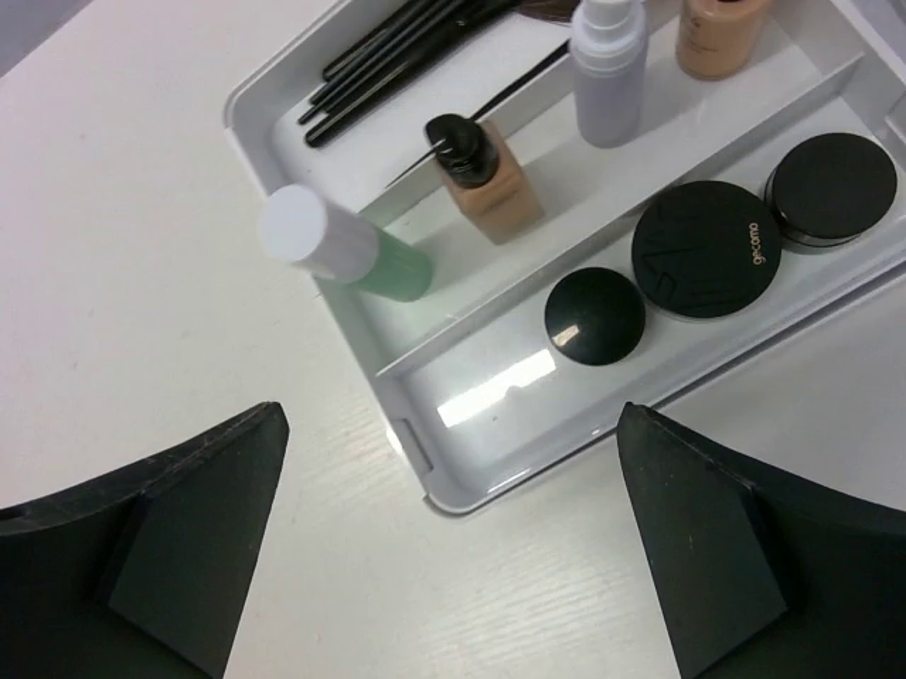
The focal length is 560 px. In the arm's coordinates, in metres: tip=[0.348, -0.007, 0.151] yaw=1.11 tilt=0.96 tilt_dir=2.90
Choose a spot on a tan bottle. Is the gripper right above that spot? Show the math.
Tan bottle: pixel (483, 176)
Going straight down, the gripper lands at: (535, 396)
Error right in the picture ≈ -0.007 m
Error up in the picture ≈ 0.091 m
Picture right, in the arm's axes = (cos(yaw), sin(yaw)) = (cos(1.11), sin(1.11)) = (0.445, 0.896)
Picture up, in the arm's axes = (-sin(yaw), cos(yaw)) = (-0.896, 0.445)
Move = error right × picture right + error up × picture up = -0.007 × (0.445, 0.896) + 0.091 × (-0.896, 0.445) = (-0.085, 0.034) m
Goal = tip + move = (0.348, -0.007) + (-0.085, 0.034) = (0.263, 0.027) m
Length of the move = √((-0.085)² + 0.034²) = 0.092 m
Lined up (within 0.02 m)? 0.092 ≥ 0.02, so no
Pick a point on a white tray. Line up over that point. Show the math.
White tray: pixel (483, 406)
Going straight down, the gripper lands at: (535, 396)
Error right in the picture ≈ -0.027 m
Error up in the picture ≈ -0.006 m
Picture right, in the arm's axes = (cos(yaw), sin(yaw)) = (cos(1.11), sin(1.11)) = (0.445, 0.896)
Picture up, in the arm's axes = (-sin(yaw), cos(yaw)) = (-0.896, 0.445)
Move = error right × picture right + error up × picture up = -0.027 × (0.445, 0.896) + (-0.006) × (-0.896, 0.445) = (-0.007, -0.027) m
Goal = tip + move = (0.348, -0.007) + (-0.007, -0.027) = (0.341, -0.034) m
Length of the move = √((-0.007)² + (-0.027)²) = 0.028 m
Lined up before moving (within 0.02 m)? 0.028 ≥ 0.02, so no
